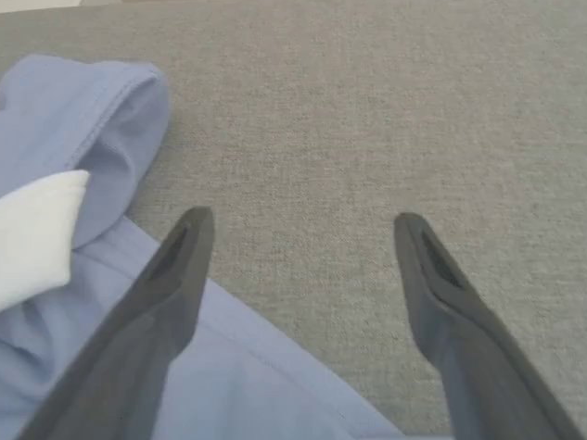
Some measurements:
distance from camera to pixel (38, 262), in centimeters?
about 15.2 cm
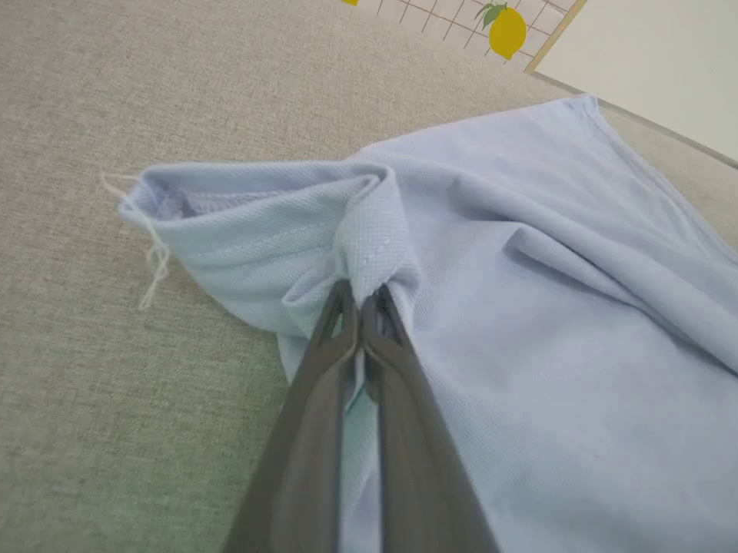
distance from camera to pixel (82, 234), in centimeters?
about 13.1 cm
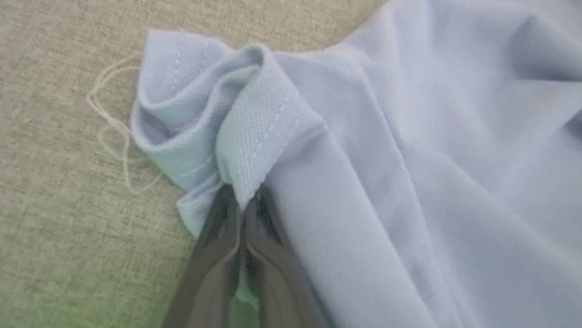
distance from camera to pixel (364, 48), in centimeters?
about 13.4 cm
